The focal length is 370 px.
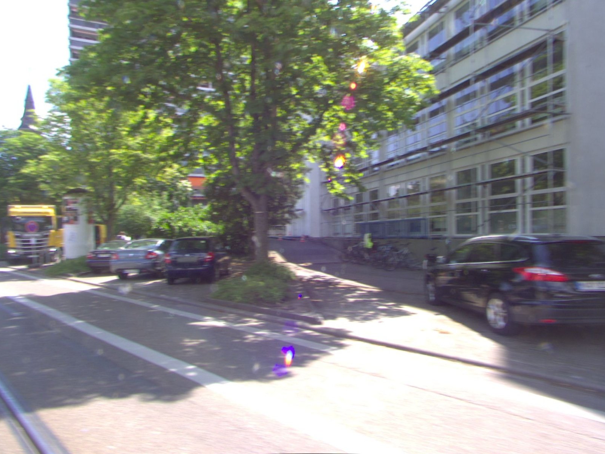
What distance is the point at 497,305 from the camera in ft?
18.7

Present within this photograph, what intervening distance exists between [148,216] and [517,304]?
1042 inches

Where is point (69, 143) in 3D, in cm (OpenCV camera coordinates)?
(-1129, -389, 1839)

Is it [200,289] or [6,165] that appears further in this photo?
[6,165]

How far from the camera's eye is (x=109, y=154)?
18.2 m

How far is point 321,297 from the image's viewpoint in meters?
9.28

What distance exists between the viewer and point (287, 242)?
2551cm

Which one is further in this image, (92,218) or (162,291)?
(92,218)

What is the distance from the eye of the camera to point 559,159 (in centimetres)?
1436

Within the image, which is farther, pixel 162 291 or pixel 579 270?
pixel 162 291

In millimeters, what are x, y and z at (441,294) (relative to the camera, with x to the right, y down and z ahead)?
(2974, 1382, 7831)

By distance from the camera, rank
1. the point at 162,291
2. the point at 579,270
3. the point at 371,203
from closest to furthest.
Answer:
the point at 579,270 → the point at 162,291 → the point at 371,203

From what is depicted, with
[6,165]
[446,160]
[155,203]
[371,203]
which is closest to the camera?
[446,160]

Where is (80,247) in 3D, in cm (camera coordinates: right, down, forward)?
(-1308, 118, 2222)

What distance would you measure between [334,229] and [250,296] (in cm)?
2095

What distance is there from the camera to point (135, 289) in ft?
36.1

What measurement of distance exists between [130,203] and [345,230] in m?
14.0

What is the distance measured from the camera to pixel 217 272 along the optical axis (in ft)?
40.2

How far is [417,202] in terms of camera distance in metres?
22.6

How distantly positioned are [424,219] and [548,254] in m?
13.7

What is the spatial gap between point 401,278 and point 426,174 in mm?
7114

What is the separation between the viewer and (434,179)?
1929 cm

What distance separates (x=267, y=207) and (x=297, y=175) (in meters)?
5.14
